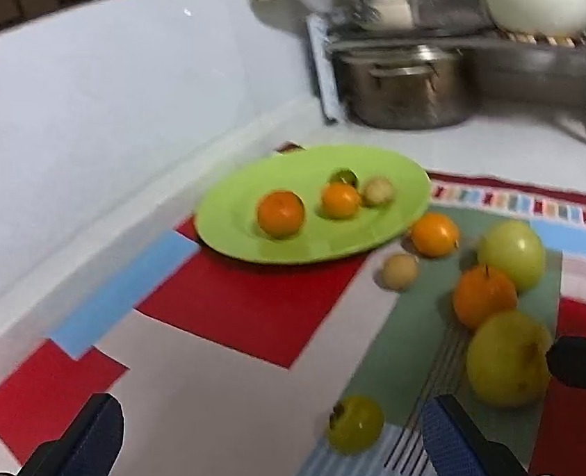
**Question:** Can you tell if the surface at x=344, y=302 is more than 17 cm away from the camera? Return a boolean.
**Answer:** true

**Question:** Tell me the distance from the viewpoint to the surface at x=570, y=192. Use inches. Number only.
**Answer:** 14.2

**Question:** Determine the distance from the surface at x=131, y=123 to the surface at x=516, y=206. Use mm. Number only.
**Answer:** 362

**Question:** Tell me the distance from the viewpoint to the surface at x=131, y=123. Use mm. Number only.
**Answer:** 371

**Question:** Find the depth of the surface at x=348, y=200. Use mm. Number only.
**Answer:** 364

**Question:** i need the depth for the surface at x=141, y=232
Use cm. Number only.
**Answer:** 37.9

